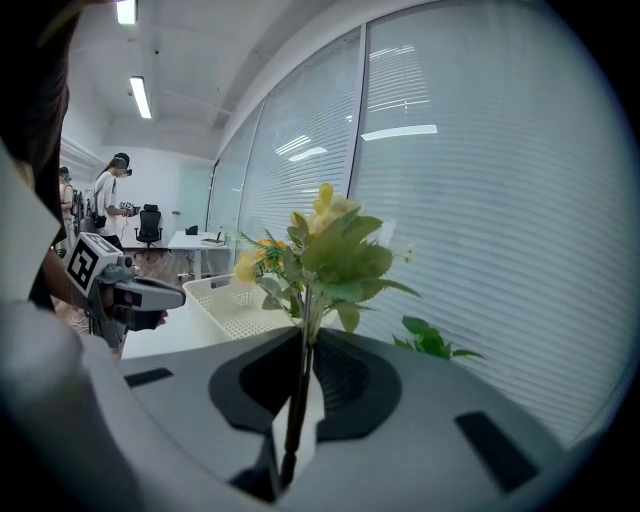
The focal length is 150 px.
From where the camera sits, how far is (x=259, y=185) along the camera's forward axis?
961 millimetres

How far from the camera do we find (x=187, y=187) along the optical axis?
264.6cm

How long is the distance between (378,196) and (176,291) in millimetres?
505

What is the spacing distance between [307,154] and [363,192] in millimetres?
368

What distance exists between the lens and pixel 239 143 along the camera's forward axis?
147.8 centimetres

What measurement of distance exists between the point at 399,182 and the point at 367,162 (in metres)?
0.131

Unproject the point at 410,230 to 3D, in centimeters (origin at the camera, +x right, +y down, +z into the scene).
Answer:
(24.2, -6.3, 34.5)

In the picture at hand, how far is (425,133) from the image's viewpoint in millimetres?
288

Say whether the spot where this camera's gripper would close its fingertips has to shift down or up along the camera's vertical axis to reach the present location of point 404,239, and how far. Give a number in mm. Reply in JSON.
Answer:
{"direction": "up", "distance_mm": 93}

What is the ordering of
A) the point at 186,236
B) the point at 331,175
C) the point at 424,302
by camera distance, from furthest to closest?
1. the point at 186,236
2. the point at 331,175
3. the point at 424,302

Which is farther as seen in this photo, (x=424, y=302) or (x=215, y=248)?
(x=215, y=248)

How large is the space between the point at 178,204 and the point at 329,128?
3.798 meters

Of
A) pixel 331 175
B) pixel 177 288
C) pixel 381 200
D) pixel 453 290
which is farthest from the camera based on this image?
pixel 331 175

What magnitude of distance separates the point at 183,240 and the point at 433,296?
2128 millimetres

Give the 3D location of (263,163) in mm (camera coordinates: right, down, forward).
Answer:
(-365, -645, 936)

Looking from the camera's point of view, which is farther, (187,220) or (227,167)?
(187,220)

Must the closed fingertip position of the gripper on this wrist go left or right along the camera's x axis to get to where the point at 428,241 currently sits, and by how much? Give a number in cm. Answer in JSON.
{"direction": "right", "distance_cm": 28.0}

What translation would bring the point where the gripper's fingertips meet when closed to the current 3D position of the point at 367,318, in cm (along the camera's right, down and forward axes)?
(16.6, 14.2, 32.2)

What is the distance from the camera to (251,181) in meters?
1.071

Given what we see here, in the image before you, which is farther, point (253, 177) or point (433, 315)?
point (253, 177)

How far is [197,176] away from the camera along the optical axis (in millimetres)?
2743

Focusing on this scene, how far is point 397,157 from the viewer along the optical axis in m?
0.354

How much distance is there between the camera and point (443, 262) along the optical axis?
290 mm

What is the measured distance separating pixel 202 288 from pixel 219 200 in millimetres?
2159

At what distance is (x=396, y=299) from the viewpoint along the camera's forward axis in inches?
14.57

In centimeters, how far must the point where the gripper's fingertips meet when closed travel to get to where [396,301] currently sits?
35.4

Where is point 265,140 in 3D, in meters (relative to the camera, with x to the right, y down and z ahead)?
(-0.378, -0.868, 0.950)
